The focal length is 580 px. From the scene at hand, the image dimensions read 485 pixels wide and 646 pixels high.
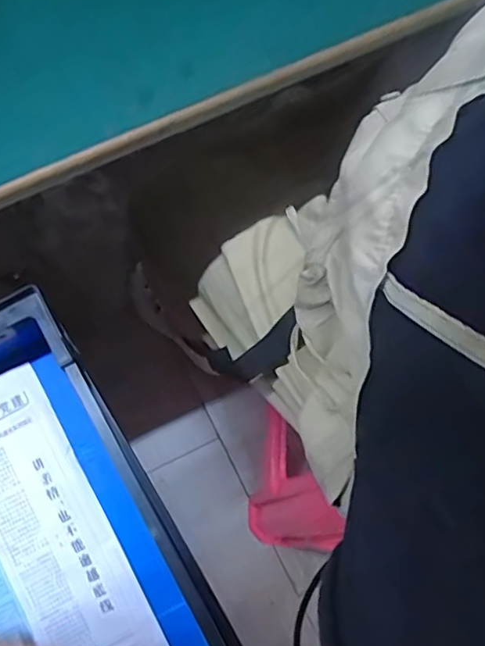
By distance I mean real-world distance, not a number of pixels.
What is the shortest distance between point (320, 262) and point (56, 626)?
1.218 feet

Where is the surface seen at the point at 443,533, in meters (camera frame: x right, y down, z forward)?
(0.075, 0.082, 0.225)

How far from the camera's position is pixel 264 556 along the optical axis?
0.995 meters

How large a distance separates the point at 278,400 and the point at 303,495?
217 millimetres

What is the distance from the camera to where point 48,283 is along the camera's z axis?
3.459 ft

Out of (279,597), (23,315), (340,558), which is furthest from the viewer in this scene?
(279,597)

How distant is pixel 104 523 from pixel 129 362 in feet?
2.043

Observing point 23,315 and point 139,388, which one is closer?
point 23,315

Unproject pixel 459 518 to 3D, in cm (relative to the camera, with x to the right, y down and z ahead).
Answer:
(8.1, 7.6, 22.7)

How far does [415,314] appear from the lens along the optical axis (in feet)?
0.719

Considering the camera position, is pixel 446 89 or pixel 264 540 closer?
pixel 446 89

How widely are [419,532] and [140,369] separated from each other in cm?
91.4

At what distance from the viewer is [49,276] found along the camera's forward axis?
1053 millimetres

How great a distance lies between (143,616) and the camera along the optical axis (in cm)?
47.0

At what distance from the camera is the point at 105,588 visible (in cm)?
47.8

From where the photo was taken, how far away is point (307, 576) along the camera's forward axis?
0.959 m

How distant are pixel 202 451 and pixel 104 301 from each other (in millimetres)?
338

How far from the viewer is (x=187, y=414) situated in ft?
3.445

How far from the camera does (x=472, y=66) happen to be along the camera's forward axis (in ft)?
0.985

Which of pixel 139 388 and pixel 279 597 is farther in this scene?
pixel 139 388

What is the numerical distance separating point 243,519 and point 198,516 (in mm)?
80

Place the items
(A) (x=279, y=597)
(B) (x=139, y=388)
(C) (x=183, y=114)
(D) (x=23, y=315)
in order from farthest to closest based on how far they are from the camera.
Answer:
(B) (x=139, y=388) → (A) (x=279, y=597) → (D) (x=23, y=315) → (C) (x=183, y=114)

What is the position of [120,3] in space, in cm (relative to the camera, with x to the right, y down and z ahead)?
(-9.6, -24.2, 46.2)
